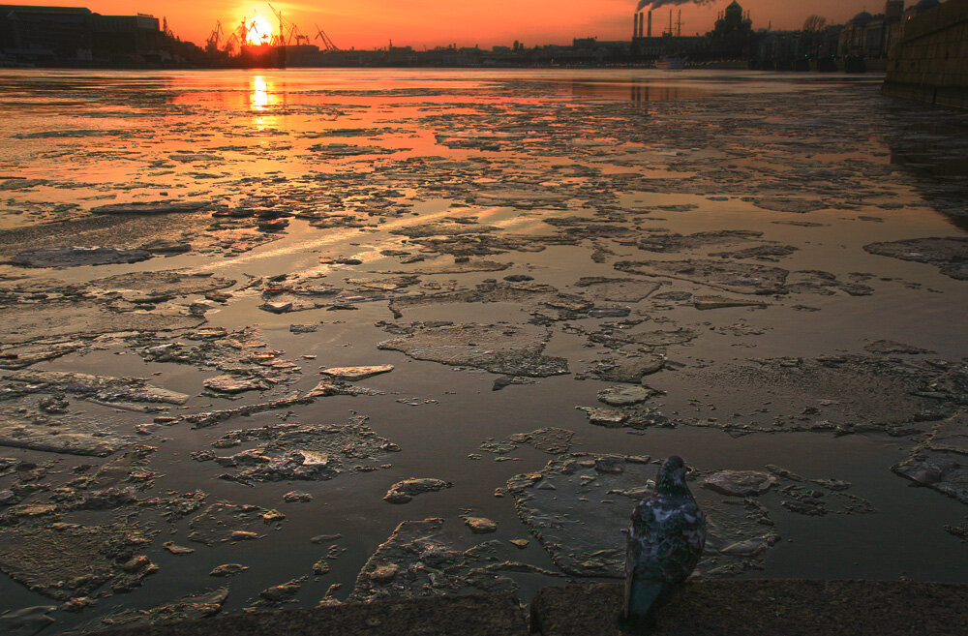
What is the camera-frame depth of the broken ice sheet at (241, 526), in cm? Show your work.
Edges: (188, 528), (284, 515)
True size across the view ≈ 25.8 cm
Size in pixels = √((284 - 188)² + (528 - 515)²) = 97 px
Focal length ≈ 740 px
Depth = focal length × true size / size in pixels = 740 × 25.8 / 97 = 196.8 cm
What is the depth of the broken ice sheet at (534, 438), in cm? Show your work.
Edges: (481, 443), (571, 443)
True size across the view ≈ 29.6 cm
Size in pixels = 571 - 481 = 90 px
Depth = focal length × true size / size in pixels = 740 × 29.6 / 90 = 243.4 cm
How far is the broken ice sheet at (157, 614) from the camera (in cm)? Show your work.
Edges: (62, 633), (228, 595)
True size across the view ≈ 37.4 cm
Size in pixels = √((228 - 62)² + (633 - 595)²) = 170 px
Depth = focal length × true size / size in pixels = 740 × 37.4 / 170 = 162.8 cm
